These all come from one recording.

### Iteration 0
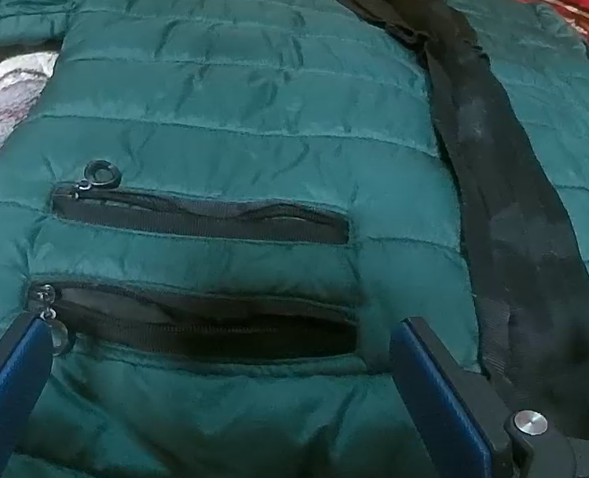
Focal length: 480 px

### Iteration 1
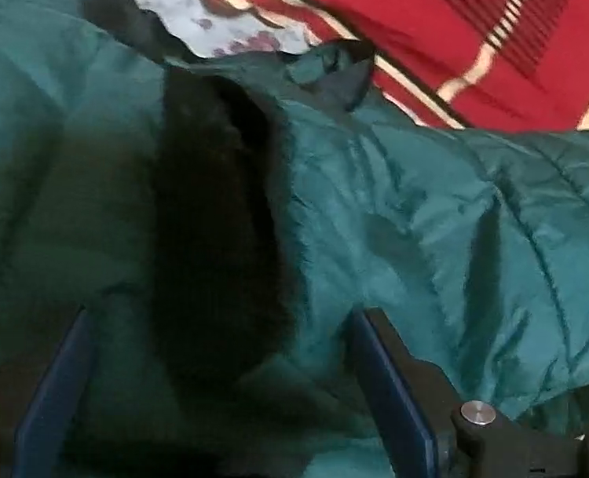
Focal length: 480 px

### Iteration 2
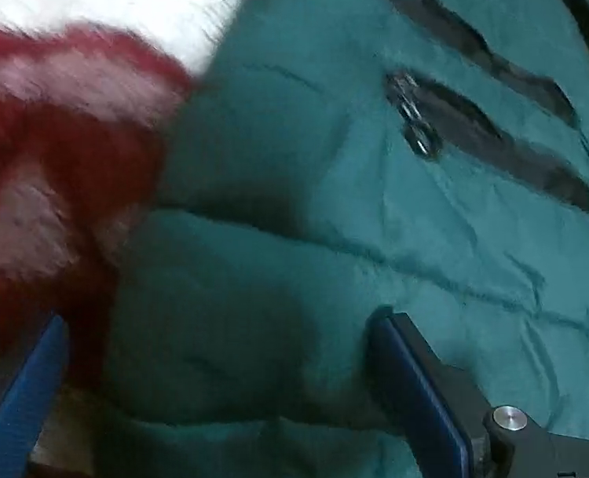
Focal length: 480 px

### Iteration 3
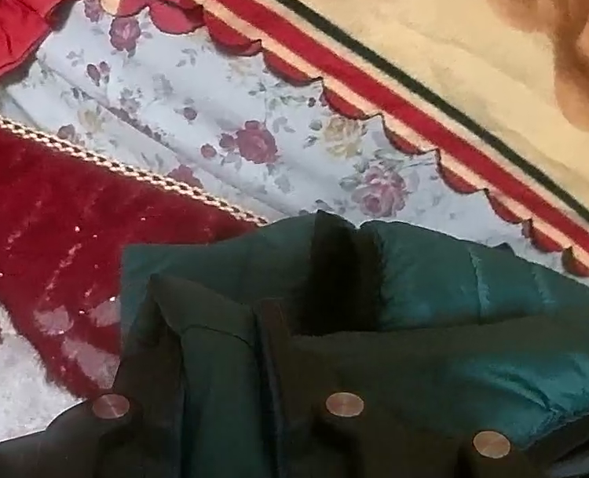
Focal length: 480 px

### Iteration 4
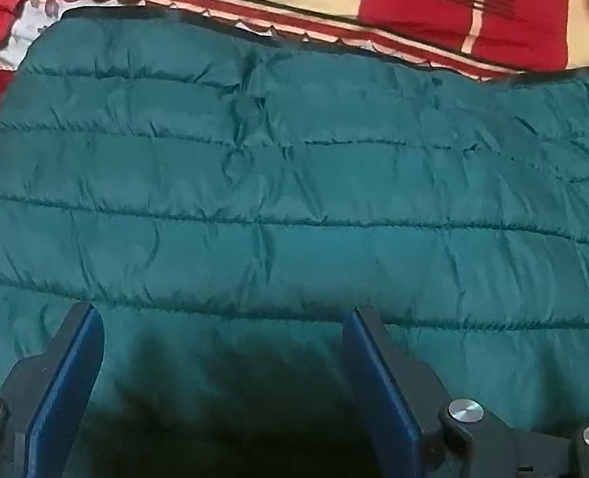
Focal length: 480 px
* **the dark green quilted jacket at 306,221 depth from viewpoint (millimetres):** 190
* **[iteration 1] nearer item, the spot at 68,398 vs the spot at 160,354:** spot at 68,398
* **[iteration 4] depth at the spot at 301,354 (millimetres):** 164
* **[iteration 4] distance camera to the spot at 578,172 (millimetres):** 245
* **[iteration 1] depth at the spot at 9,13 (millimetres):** 146
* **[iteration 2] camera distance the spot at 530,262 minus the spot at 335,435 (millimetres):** 34
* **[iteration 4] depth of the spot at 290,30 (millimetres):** 486
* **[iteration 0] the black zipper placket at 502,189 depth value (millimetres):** 206
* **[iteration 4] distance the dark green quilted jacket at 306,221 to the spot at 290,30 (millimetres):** 366
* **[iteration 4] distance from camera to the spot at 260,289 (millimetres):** 174
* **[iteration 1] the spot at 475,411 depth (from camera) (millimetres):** 82
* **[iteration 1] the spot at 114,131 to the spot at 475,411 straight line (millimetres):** 128
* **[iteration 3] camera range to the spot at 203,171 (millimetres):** 268
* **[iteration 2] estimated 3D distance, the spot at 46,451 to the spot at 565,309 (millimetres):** 166
